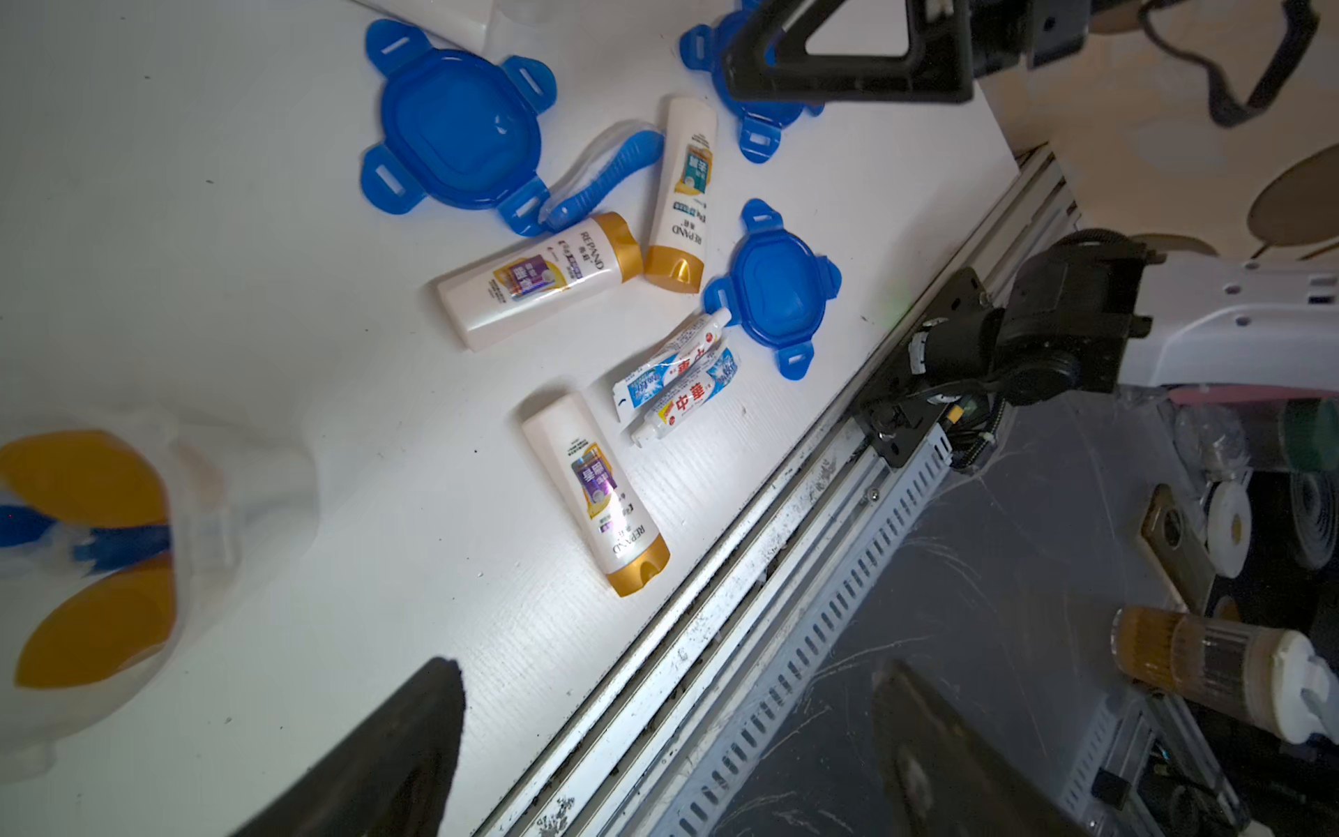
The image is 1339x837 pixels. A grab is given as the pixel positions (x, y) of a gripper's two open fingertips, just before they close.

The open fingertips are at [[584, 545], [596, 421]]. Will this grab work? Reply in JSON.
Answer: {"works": false, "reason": "too_narrow"}

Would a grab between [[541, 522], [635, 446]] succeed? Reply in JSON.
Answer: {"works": true}

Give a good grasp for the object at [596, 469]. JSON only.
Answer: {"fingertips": [[554, 523], [635, 465]]}

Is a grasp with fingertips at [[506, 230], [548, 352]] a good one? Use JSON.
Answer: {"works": true}

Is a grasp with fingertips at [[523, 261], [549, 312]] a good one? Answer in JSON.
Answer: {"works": false, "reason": "too_narrow"}

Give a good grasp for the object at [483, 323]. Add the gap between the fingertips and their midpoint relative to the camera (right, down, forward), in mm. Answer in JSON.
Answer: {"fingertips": [[522, 234], [568, 329]], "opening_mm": 59, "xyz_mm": [-74, -77, 284]}

